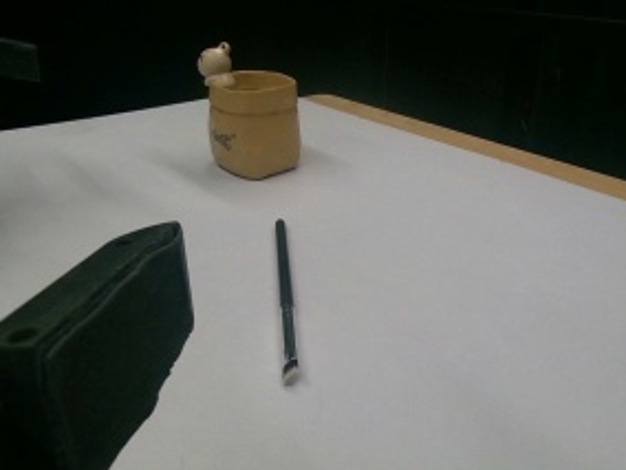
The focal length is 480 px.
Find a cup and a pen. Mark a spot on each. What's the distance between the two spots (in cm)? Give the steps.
Cup: pixel (254, 129), depth ≈ 39.0 cm
Pen: pixel (289, 369), depth ≈ 21.4 cm
Gap across the image ≈ 14.8 cm
Depth gap = 39.0 − 21.4 = 17.6 cm
Distance = √(gap across the image² + depth gap²) = √(14.8² + 17.6²) = 23.0 cm
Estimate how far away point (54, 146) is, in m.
0.46
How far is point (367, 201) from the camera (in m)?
0.38
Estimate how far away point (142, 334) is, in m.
0.07
